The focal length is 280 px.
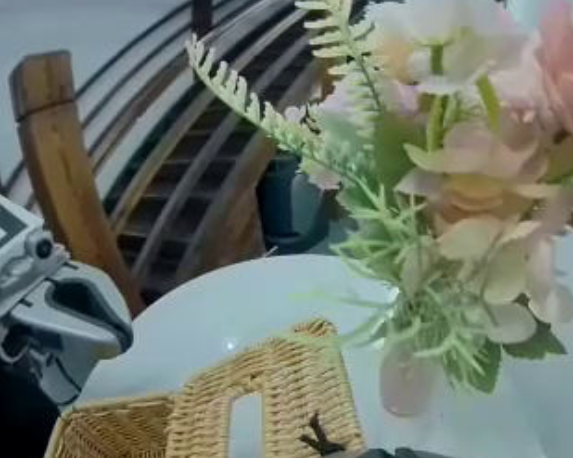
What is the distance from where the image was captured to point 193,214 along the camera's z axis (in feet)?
5.250

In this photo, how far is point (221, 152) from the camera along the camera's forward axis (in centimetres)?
184.5

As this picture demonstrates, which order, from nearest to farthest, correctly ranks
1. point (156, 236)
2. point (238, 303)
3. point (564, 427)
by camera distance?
1. point (564, 427)
2. point (238, 303)
3. point (156, 236)

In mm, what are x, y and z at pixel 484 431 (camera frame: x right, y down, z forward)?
(181, 191, 176)

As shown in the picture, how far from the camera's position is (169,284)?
138.5 cm

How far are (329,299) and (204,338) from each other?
0.625 feet

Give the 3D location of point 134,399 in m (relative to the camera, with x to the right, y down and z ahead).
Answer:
(-0.128, 0.120, 0.197)

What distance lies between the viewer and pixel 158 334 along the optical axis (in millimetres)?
418

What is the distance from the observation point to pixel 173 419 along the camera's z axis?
17.7 centimetres

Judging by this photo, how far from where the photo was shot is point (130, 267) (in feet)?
3.743

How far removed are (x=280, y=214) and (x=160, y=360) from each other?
174.3cm

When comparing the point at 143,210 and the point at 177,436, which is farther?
the point at 143,210

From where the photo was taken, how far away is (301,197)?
6.957 feet

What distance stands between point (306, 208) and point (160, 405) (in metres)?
2.033

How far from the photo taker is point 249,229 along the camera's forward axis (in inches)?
74.22

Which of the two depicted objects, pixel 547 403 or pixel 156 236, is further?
pixel 156 236

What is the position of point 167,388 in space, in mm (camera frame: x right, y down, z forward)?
(-158, 182, 321)

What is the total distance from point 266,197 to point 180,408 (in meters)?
1.881

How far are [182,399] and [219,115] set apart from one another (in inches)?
61.27

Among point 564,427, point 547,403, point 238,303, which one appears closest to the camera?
point 564,427

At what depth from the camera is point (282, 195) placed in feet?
6.693

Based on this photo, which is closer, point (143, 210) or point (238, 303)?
point (238, 303)

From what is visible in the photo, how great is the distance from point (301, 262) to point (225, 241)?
1218 mm
